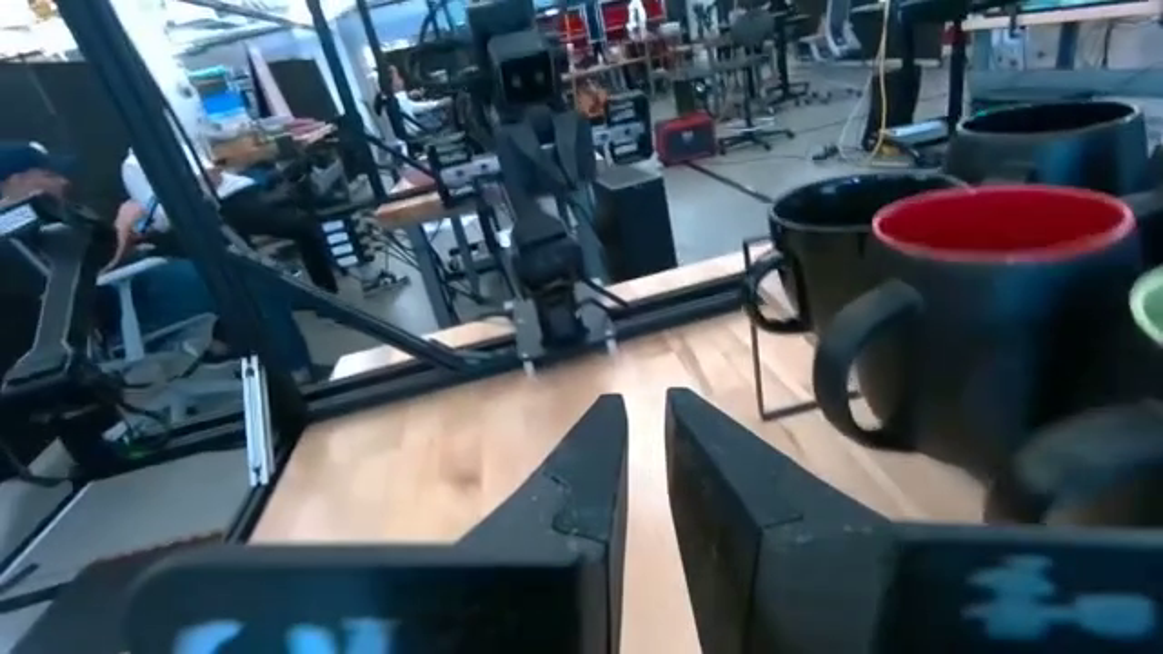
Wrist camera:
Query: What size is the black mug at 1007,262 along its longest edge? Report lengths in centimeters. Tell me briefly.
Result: Around 12.6 cm, longest side.
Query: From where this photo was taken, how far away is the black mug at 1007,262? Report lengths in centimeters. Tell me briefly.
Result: Close to 20.5 cm.
